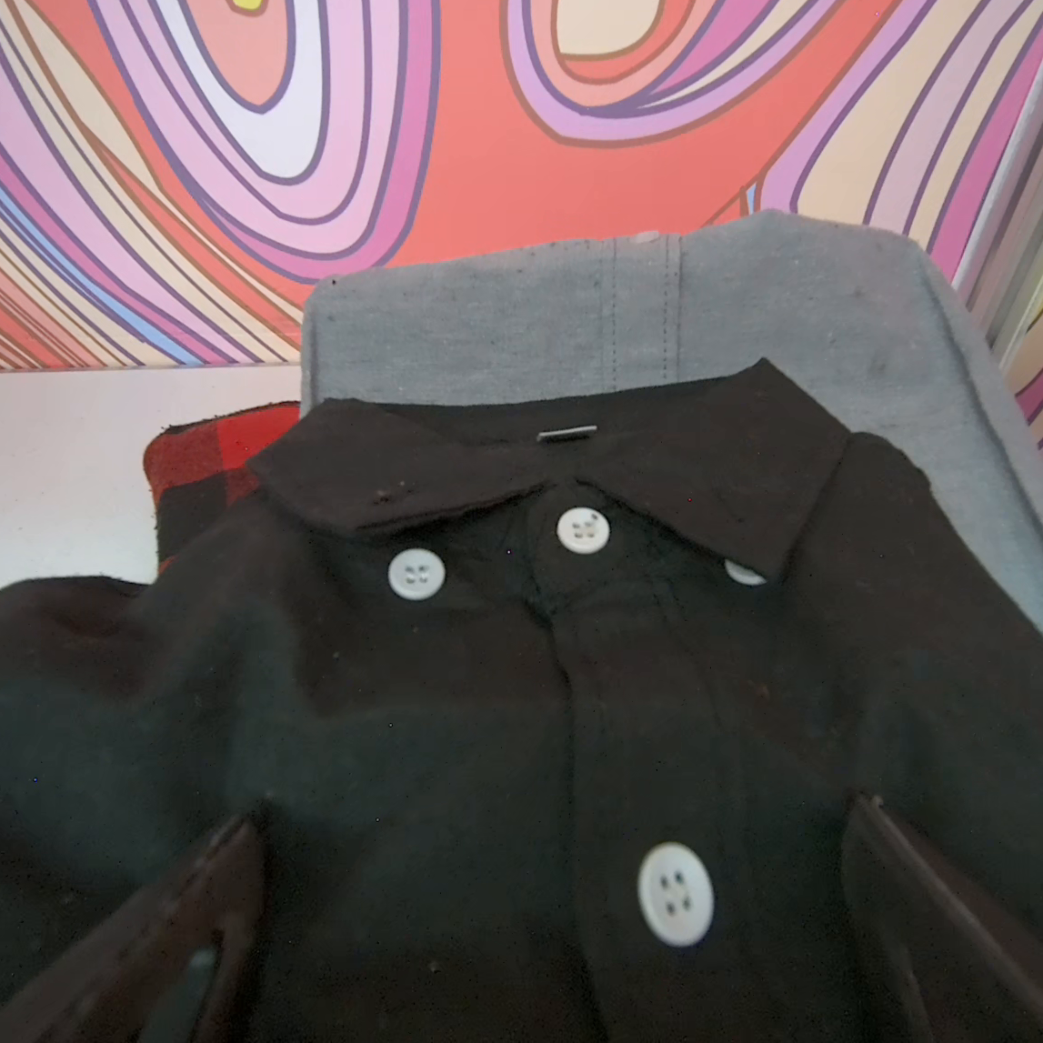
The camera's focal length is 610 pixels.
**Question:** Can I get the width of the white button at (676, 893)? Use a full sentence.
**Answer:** Edge to edge, the white button at (676, 893) spans 1.1 cm.

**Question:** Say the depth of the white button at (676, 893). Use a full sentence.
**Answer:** The white button at (676, 893) lies at roughly 9.2 cm from the camera.

